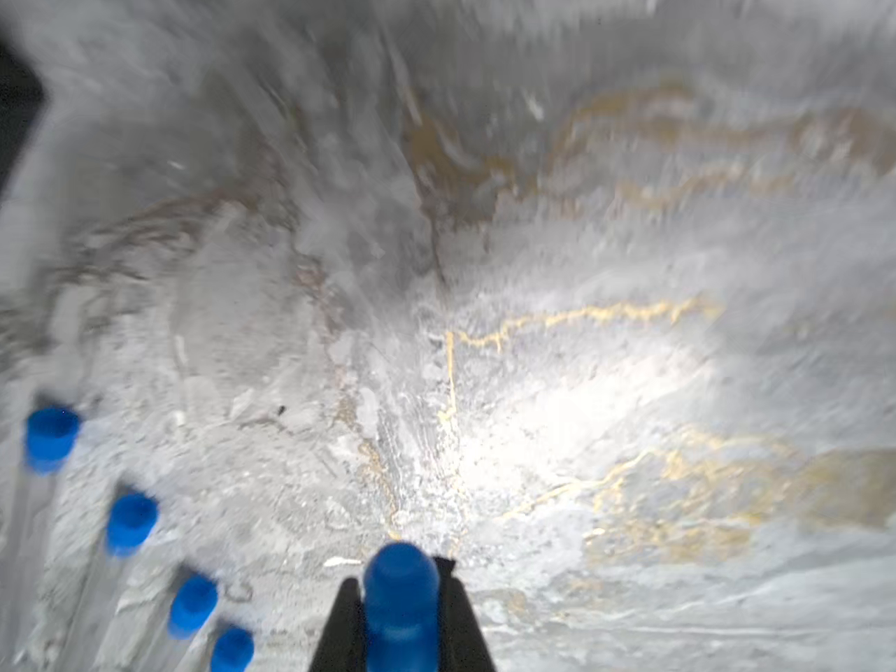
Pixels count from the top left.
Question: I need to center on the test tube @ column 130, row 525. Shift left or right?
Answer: Left.

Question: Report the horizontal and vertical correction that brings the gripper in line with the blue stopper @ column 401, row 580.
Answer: Move 0.003 m left and 0.015 m up.

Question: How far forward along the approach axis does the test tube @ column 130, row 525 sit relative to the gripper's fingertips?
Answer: The test tube @ column 130, row 525 is 0.068 m ahead.

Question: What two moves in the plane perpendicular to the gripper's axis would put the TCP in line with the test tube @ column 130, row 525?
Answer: Shift 0.110 m left and 0.052 m down.

